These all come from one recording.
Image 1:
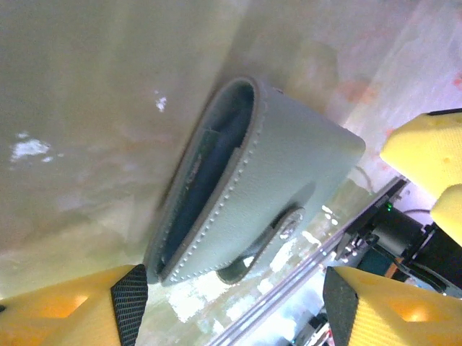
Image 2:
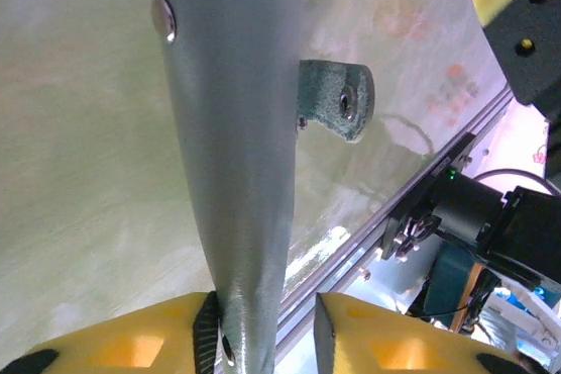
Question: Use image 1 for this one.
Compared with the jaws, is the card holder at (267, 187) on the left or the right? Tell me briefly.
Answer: Right!

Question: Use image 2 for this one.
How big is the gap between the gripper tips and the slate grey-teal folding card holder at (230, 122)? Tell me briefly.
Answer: Around 4.4cm to the slate grey-teal folding card holder at (230, 122).

